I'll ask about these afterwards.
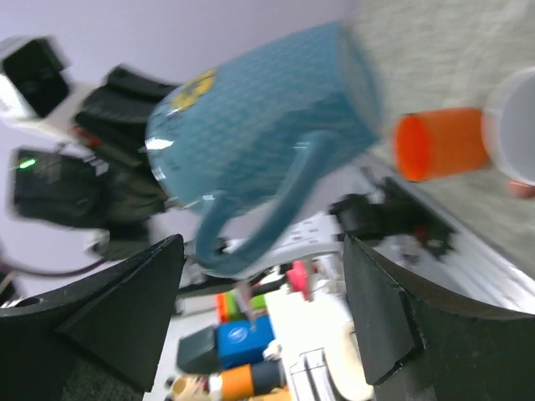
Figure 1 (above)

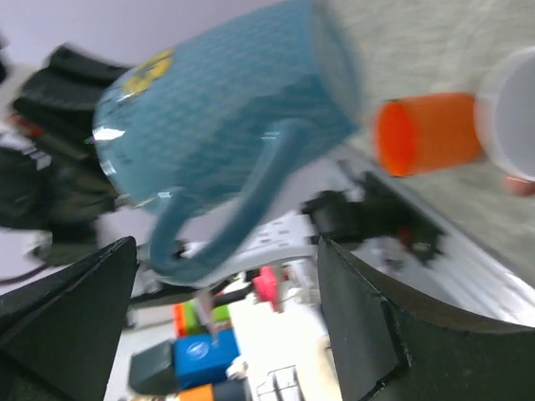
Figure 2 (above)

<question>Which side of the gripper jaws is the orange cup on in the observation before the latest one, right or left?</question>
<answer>right</answer>
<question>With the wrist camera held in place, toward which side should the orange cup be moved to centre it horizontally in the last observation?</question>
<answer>left</answer>
